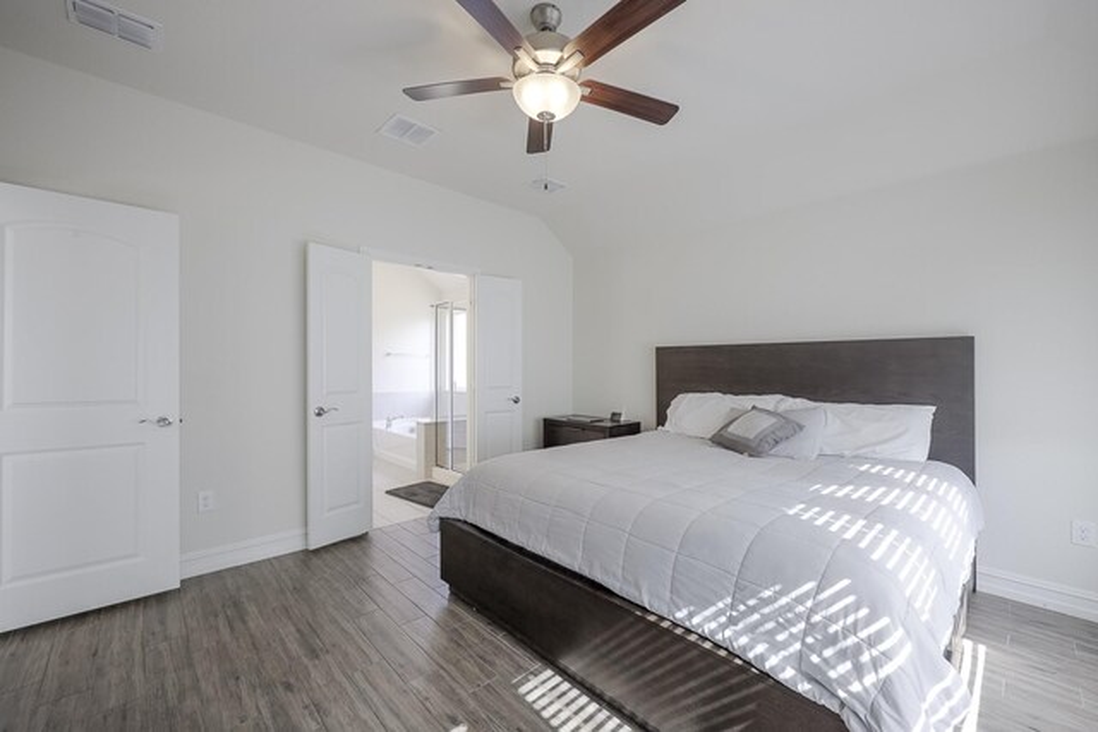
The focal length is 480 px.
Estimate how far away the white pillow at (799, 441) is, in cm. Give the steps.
Endpoints: (769, 452), (819, 452)
Real size: about 28.2 cm
Apparent size = 819 - 769 = 50 px
Distance = focal length * real size / apparent size = 480 * 28.2 / 50 = 270.7 cm
